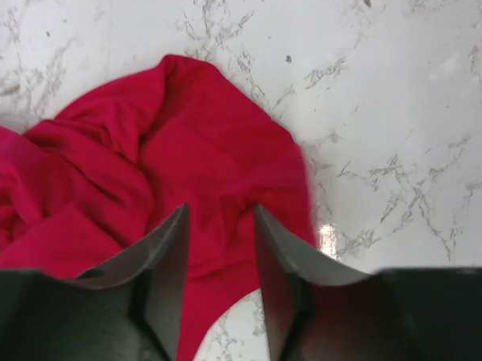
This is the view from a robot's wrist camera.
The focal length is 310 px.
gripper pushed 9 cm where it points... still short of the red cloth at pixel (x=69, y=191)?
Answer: nope
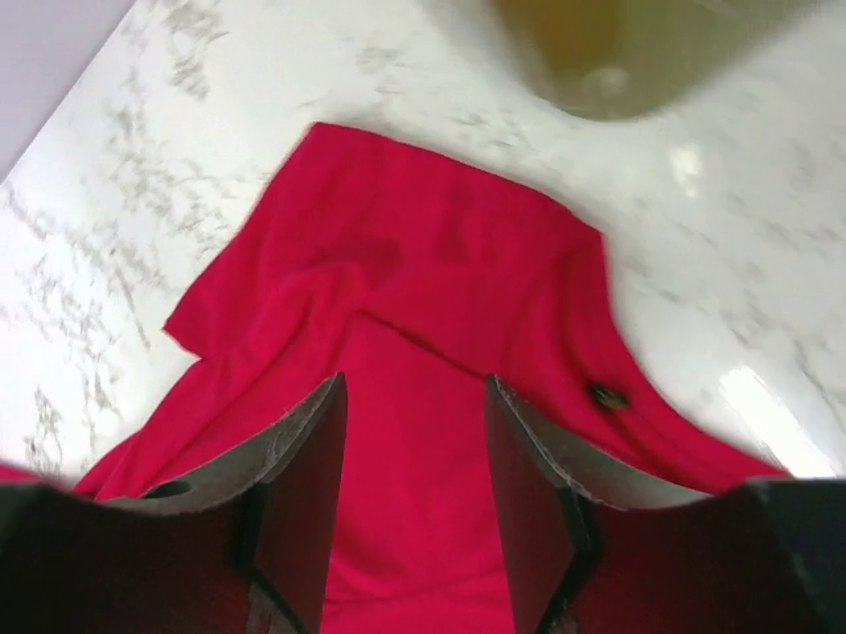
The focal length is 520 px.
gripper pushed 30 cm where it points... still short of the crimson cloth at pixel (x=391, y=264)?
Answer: nope
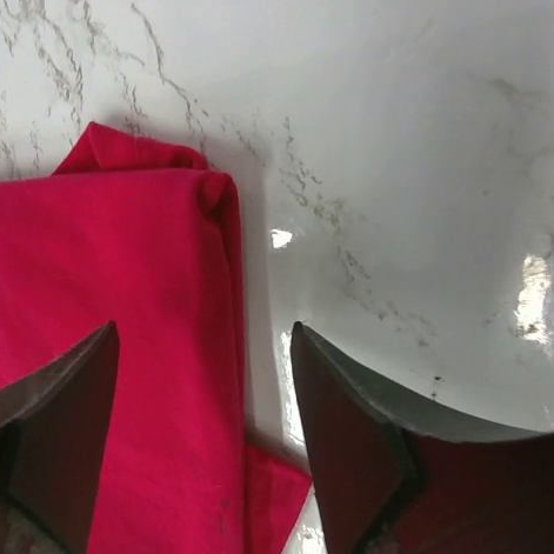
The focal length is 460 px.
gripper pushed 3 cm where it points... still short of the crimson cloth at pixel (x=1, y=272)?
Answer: yep
